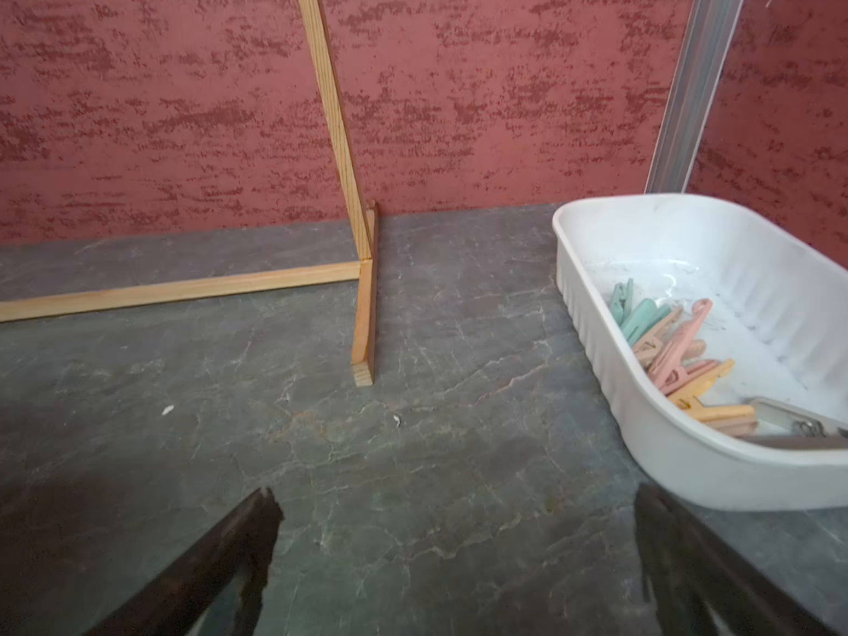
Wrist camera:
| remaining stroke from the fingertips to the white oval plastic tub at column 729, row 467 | 0.05 metres. |
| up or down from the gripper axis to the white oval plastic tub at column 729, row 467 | Down. |
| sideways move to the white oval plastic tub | 0.12 metres right. |
